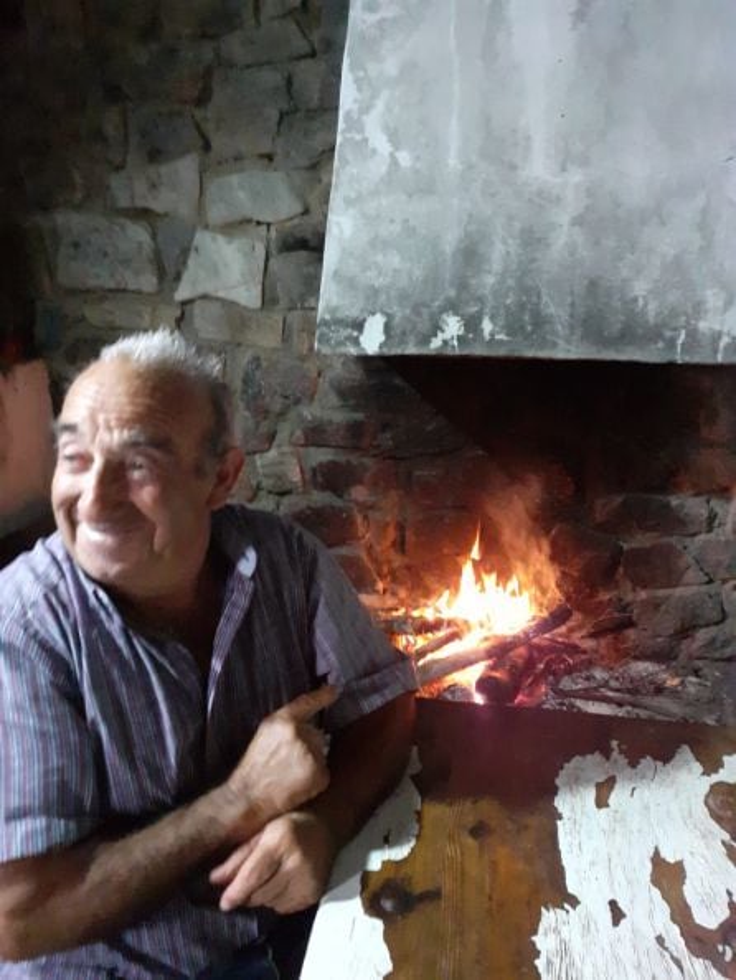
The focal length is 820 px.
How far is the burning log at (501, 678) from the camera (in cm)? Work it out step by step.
Edge pixels: (524, 644), (495, 705)
Physical span: about 18.7 cm
Span in the image = sqrt((524 - 495)^2 + (705 - 644)^2) = 68 px
Depth = focal length * physical span / span in the image = 820 * 18.7 / 68 = 225.5 cm
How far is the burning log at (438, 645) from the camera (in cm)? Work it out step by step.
Edge pixels: (413, 657), (458, 629)
Physical span: about 15.7 cm
Span in the image = sqrt((458 - 413)^2 + (657 - 629)^2) = 53 px
Depth = focal length * physical span / span in the image = 820 * 15.7 / 53 = 242.9 cm
